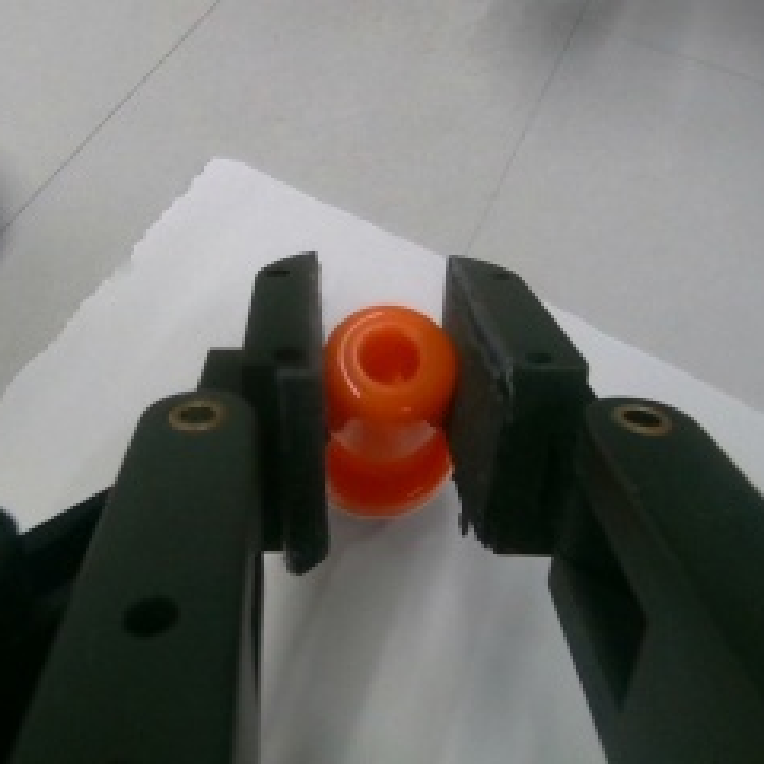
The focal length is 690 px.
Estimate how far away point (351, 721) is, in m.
0.105
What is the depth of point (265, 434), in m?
0.078
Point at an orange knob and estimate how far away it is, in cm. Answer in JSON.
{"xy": [386, 348], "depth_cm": 10.0}
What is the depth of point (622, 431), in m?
0.071
